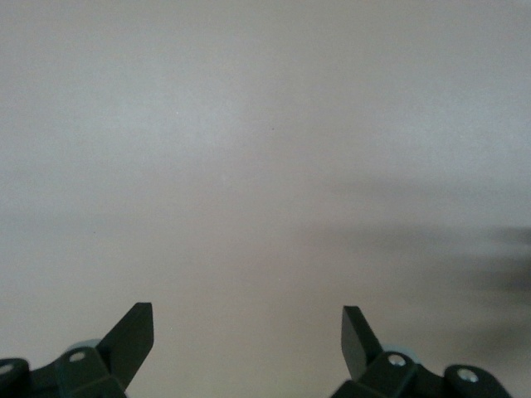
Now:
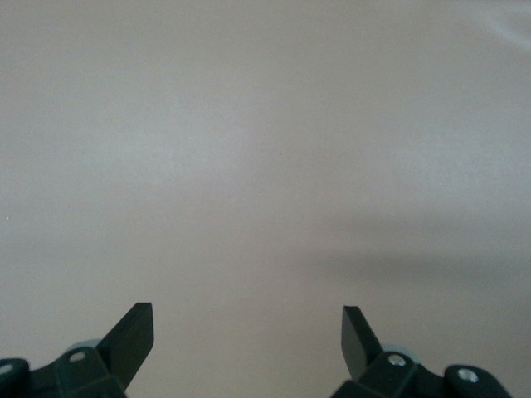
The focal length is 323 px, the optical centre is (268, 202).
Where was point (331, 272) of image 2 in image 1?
[326, 251]
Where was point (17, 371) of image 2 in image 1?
on the gripper
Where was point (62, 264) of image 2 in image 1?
[52, 246]
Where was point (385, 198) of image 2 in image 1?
[383, 175]
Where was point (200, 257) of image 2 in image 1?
[192, 237]
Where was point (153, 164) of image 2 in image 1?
[139, 141]
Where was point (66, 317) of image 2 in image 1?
[61, 298]
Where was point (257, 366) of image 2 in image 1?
[252, 343]
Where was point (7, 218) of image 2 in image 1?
out of view
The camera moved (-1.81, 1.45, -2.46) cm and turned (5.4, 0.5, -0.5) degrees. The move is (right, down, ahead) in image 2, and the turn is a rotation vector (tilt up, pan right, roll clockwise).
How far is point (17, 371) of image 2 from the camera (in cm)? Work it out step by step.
Same point in image 1: it moves with the camera, so can't triangulate
Depth by eye ≈ 9.5 cm
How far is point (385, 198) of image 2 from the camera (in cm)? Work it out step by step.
Same point in image 1: (383, 175)
Lens distortion: small
Without the rotation = (383, 175) rotated by (-5.4, -0.5, 0.5) degrees = (380, 207)
Shift in y = 207 − 198 = 9 px, too small to triangulate
Depth by eye ≈ 58.4 cm
